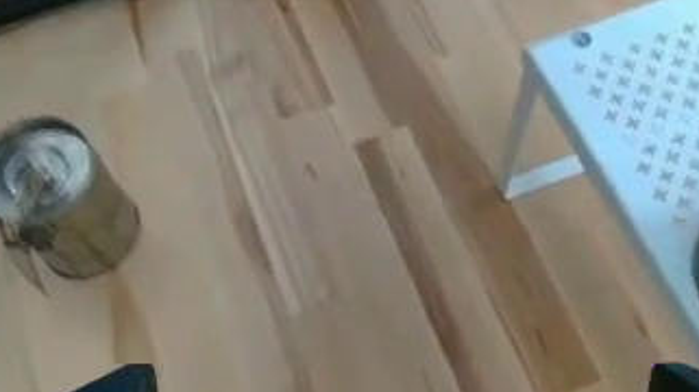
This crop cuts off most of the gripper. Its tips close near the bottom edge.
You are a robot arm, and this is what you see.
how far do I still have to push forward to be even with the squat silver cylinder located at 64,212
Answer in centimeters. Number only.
32.7
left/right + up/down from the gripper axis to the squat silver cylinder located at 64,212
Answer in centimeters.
19.1 to the left, 6.5 down
